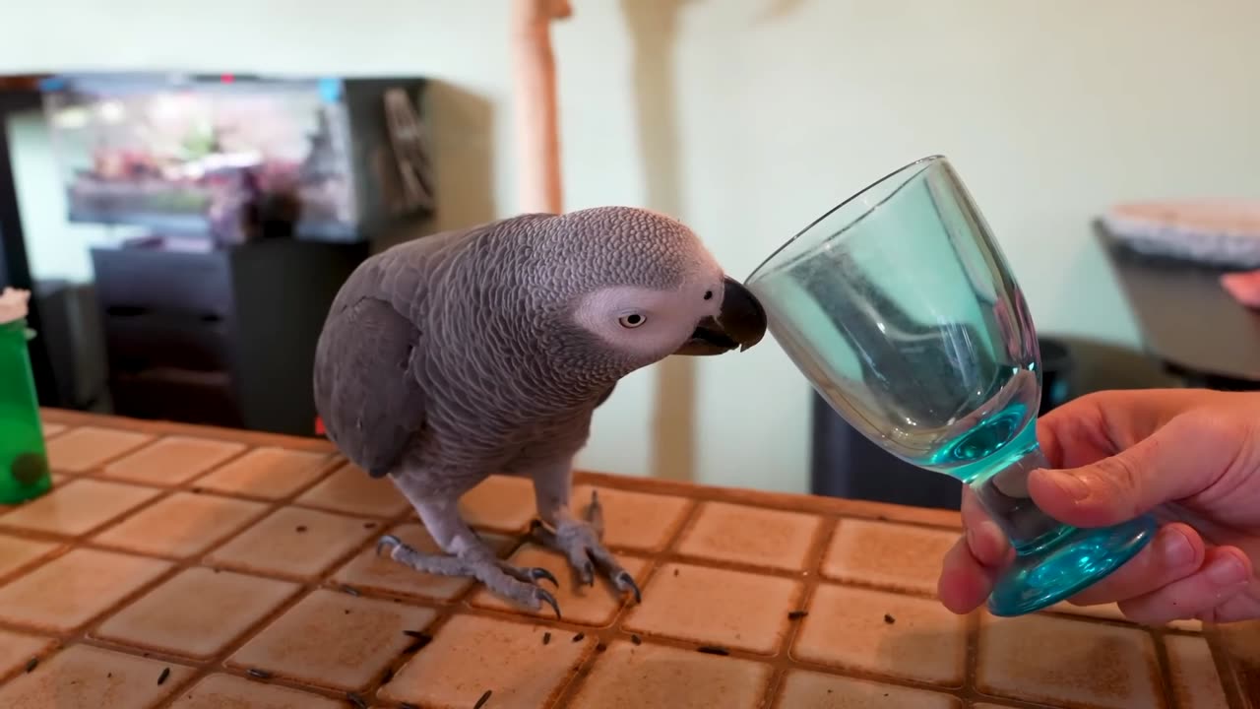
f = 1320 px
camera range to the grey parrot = 20.8 in
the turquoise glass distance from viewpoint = 17.4 in
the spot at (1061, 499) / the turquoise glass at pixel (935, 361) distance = 2.5 in
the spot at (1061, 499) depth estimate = 17.6 in
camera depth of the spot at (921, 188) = 16.9 in
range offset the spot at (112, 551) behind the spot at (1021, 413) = 5.1 in
